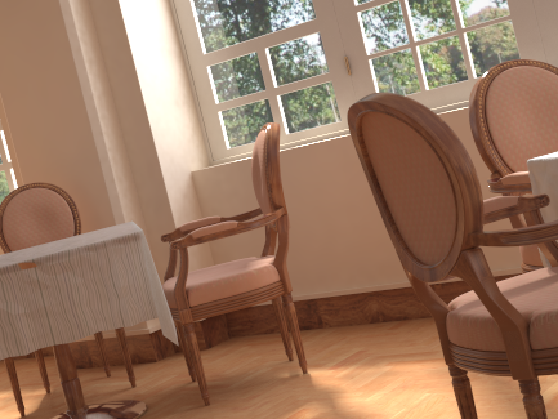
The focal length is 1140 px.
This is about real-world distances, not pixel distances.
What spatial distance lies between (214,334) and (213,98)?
1096 mm

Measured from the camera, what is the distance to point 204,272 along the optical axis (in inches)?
173

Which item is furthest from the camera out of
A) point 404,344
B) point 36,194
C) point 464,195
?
point 36,194

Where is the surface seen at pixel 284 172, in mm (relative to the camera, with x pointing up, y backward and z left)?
(163, -5013, -20)

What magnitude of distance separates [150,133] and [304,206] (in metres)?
0.78

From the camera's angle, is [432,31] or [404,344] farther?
[432,31]

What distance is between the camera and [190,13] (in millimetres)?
5312

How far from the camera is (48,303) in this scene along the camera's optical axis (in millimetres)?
3828

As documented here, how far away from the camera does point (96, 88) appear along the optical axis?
16.9 feet

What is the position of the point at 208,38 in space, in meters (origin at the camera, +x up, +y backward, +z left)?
(0.79, -5.29, 0.33)

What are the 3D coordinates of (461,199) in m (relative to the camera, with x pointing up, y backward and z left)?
(0.02, -2.25, -0.35)

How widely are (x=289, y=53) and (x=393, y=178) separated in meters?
2.65

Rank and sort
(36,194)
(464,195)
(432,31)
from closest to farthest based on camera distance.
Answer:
(464,195)
(432,31)
(36,194)

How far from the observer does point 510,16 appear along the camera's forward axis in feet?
14.7

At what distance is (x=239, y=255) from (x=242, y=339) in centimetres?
38

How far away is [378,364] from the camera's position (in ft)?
13.6

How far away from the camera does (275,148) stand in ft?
13.7

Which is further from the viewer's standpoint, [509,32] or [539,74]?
[509,32]

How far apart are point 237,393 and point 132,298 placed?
1.92 feet

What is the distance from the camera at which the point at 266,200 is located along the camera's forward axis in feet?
14.0

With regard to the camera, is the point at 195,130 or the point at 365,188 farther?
the point at 195,130

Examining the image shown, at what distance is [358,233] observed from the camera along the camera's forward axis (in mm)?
4863

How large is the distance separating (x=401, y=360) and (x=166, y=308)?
0.86 meters
